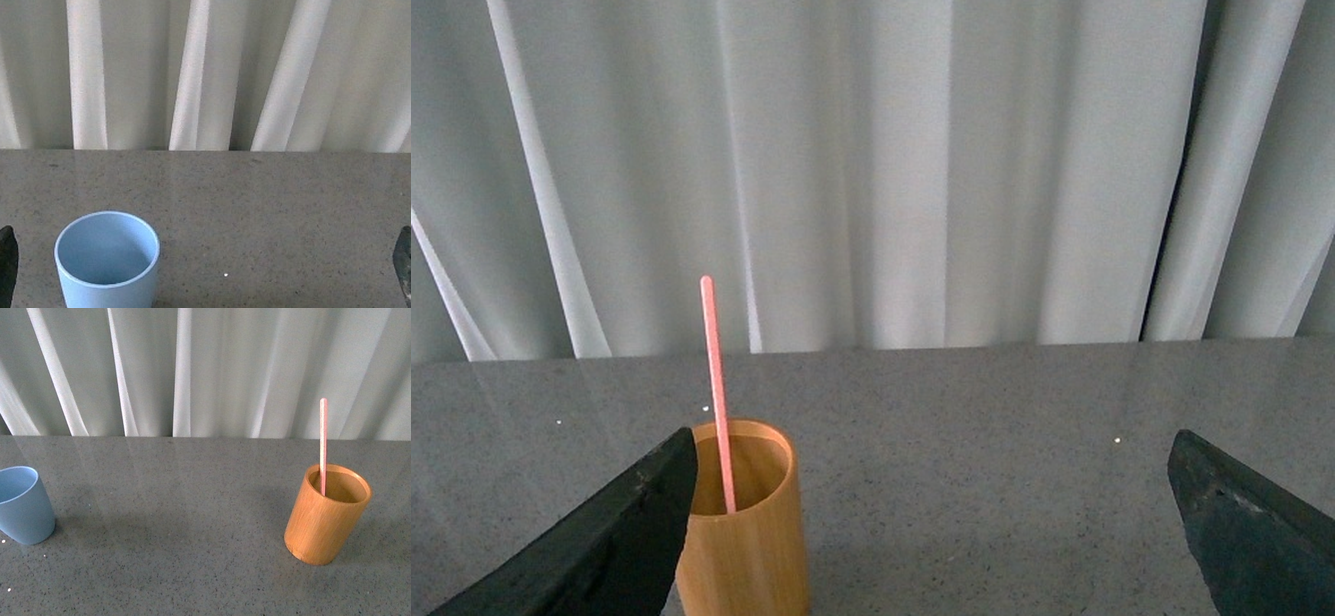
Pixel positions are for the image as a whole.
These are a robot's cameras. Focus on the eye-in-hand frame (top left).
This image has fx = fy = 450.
Q1. What depth would a depth sensor at the camera report for the spot at pixel <317, 15>?
A. 52.3 centimeters B. 11.5 centimeters C. 24.5 centimeters D. 111.8 centimeters
A1. A

Q2. Who's closer to the camera, the spot at pixel <358, 196> or the spot at pixel <23, 303>?
A. the spot at pixel <358, 196> B. the spot at pixel <23, 303>
A2. B

Q3. How much farther from the camera is the spot at pixel <326, 177> than the spot at pixel <163, 221>?
A. 6.1 centimeters B. 10.2 centimeters
A3. B

Q4. What distance is the spot at pixel <273, 55> from the camera at?
A. 58.4 centimeters B. 83.2 centimeters C. 118.4 centimeters D. 168.5 centimeters
A4. A

Q5. Tell me the distance between the camera and the spot at pixel <65, 90>.
A. 221.2 centimeters B. 115.1 centimeters C. 59.9 centimeters D. 425.4 centimeters
A5. C

